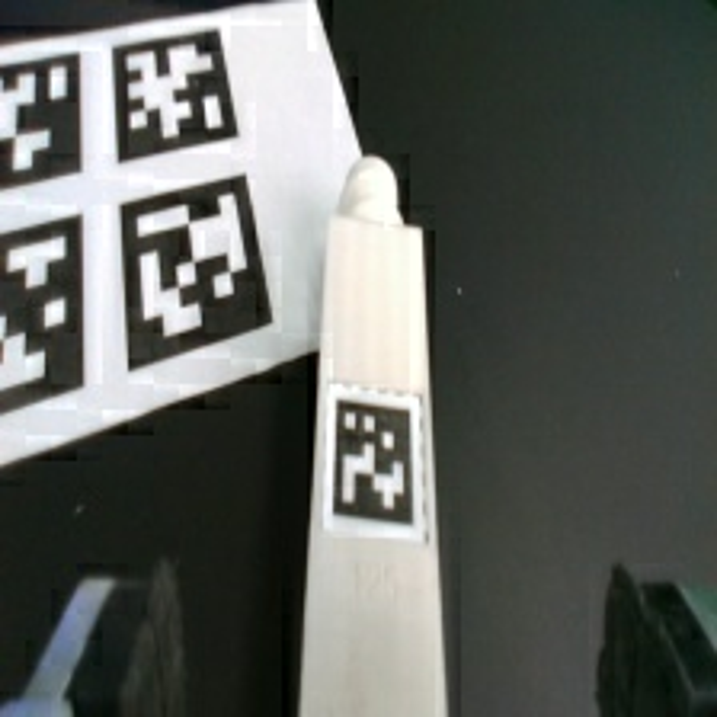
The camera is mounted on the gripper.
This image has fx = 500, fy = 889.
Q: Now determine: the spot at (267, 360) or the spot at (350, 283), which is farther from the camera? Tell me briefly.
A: My answer is the spot at (267, 360).
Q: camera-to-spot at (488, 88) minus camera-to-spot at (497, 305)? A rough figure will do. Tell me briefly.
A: 5 centimeters behind.
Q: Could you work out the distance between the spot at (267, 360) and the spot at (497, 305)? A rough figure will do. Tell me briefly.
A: Roughly 9 centimeters.
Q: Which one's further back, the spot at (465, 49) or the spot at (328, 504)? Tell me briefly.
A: Probably the spot at (465, 49).
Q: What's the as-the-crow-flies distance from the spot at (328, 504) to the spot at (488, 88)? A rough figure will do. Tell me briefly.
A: My estimate is 17 centimeters.
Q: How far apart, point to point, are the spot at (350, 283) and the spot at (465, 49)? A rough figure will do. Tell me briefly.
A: I'd say 14 centimeters.
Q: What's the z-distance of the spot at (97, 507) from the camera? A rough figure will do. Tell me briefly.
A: Estimated at 15 centimeters.
